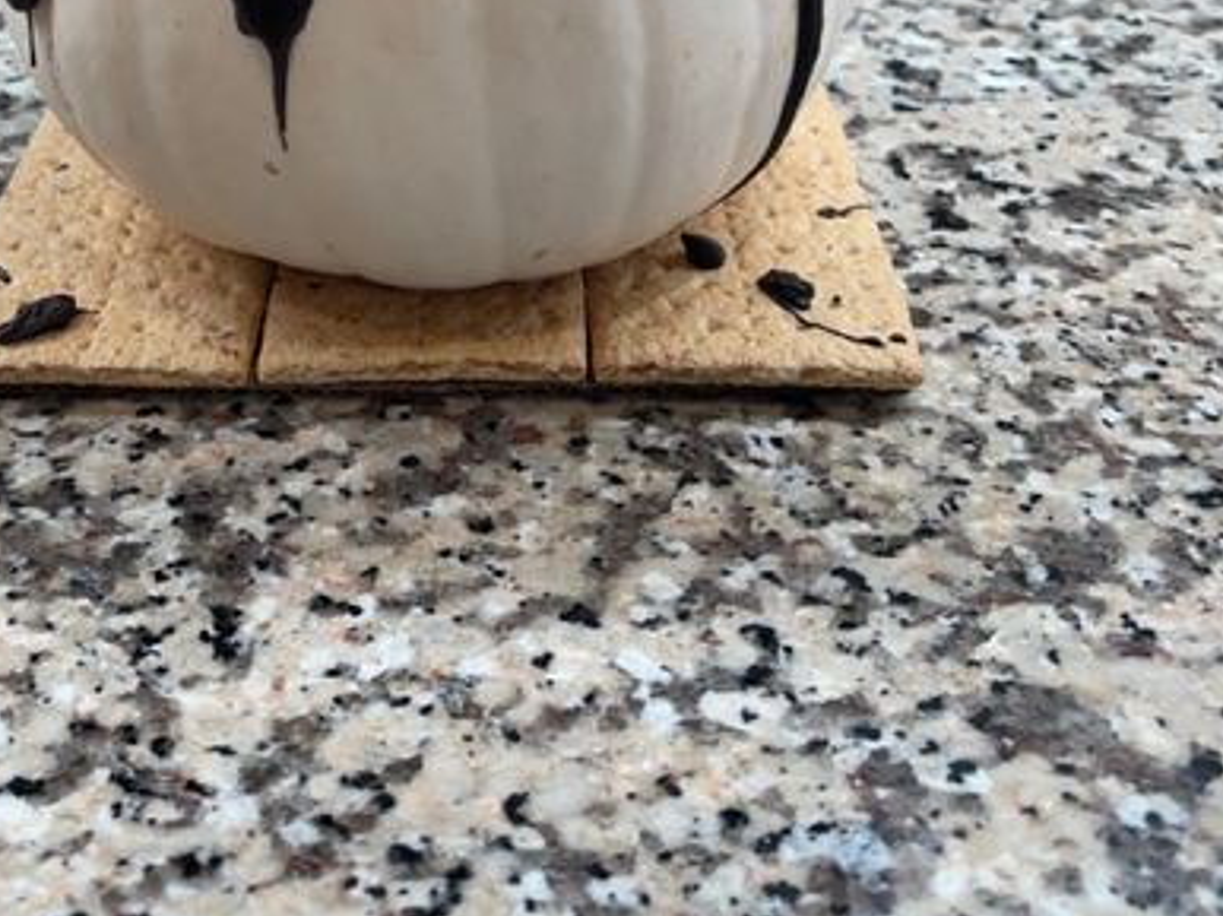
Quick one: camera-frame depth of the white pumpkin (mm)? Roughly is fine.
550

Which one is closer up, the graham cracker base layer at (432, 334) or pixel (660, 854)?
pixel (660, 854)

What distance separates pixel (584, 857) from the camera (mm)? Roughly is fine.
496

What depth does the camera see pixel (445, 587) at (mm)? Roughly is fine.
551

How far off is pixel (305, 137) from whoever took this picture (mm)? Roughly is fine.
562

